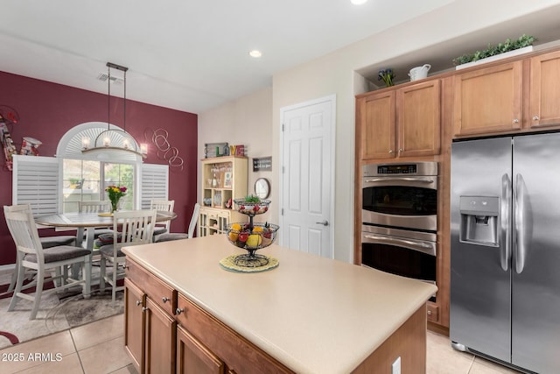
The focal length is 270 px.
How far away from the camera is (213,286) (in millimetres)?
1180

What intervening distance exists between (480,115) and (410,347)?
193 cm

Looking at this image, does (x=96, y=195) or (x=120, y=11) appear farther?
(x=96, y=195)

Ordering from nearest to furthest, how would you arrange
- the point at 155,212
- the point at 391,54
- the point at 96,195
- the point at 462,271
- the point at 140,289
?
the point at 140,289, the point at 462,271, the point at 391,54, the point at 155,212, the point at 96,195

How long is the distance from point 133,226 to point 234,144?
2503 millimetres

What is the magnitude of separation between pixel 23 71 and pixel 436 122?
534cm

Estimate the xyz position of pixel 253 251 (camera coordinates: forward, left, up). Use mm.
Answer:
(1504, 149, -362)

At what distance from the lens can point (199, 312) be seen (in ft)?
3.65

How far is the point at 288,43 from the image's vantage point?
299 centimetres

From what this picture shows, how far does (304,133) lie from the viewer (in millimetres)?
3422

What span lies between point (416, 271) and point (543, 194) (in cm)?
109

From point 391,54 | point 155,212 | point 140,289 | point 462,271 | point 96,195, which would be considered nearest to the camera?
point 140,289

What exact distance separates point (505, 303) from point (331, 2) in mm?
2729

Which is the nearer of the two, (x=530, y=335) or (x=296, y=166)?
(x=530, y=335)

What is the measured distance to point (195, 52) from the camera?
322 centimetres

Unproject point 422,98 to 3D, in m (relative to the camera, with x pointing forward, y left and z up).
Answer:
(2.44, -1.29, 0.80)

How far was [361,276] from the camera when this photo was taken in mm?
1350

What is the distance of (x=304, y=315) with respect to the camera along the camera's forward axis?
0.93 metres

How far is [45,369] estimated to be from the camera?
1.92 meters

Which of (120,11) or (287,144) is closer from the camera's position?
(120,11)

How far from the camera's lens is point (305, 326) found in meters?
0.86

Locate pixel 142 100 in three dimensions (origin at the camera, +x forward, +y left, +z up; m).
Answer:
(5.09, 2.61, 1.64)

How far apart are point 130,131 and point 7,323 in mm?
3467
